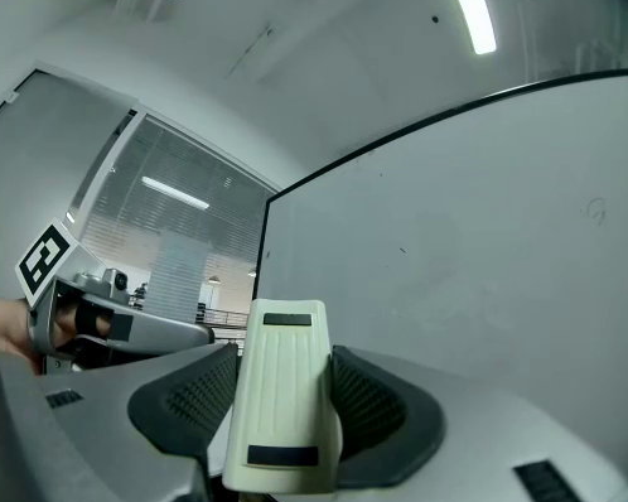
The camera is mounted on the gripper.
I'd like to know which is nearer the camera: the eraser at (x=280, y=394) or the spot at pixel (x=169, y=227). eraser at (x=280, y=394)
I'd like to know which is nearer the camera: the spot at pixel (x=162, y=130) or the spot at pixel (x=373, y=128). spot at pixel (x=162, y=130)
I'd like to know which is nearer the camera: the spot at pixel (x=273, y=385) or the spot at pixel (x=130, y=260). spot at pixel (x=273, y=385)
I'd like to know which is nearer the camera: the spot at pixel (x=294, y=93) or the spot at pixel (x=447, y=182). spot at pixel (x=447, y=182)
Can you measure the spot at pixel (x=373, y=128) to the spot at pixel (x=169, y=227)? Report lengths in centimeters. 264.4
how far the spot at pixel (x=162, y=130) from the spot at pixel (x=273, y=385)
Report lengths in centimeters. 150.7
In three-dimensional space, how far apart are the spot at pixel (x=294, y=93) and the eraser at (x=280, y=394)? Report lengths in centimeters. 257.7
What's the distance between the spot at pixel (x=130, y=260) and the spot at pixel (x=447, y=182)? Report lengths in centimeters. 126.5
